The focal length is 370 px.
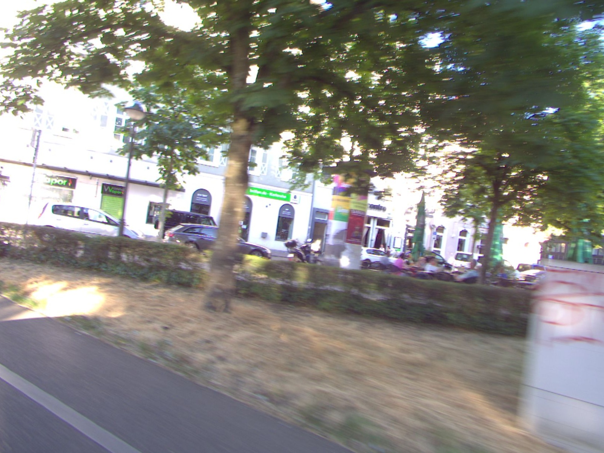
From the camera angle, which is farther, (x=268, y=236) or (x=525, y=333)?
(x=268, y=236)

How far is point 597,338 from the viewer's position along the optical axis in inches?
104

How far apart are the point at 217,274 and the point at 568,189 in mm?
9479

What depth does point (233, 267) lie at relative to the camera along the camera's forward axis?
5.26 metres

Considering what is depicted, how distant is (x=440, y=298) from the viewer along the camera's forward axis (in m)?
6.51

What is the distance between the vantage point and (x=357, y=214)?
1280 cm

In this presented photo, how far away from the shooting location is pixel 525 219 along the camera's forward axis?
1293cm

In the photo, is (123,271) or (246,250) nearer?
(123,271)

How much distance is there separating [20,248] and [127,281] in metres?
3.09

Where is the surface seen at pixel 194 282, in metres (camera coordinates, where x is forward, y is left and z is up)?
(7.50, 2.11, -1.08)

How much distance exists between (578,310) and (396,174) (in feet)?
15.2

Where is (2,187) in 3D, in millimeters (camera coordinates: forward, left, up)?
(24967, 18966, 2358)

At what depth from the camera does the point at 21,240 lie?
8.64 metres

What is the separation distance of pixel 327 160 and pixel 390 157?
1.64 meters

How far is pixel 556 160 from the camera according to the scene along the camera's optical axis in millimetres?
4220

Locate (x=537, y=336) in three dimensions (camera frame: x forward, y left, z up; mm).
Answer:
(6420, -4250, -1913)

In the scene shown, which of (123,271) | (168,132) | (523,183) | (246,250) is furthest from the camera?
(246,250)

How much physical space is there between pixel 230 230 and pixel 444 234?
32.5 metres

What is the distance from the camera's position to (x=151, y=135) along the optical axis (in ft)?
42.7

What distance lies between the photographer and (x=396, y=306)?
656 cm

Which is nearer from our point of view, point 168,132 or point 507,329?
point 507,329

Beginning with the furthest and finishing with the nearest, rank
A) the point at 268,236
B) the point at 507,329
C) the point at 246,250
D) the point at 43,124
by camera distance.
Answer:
the point at 268,236 > the point at 43,124 > the point at 246,250 > the point at 507,329

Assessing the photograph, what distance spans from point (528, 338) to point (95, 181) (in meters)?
24.3
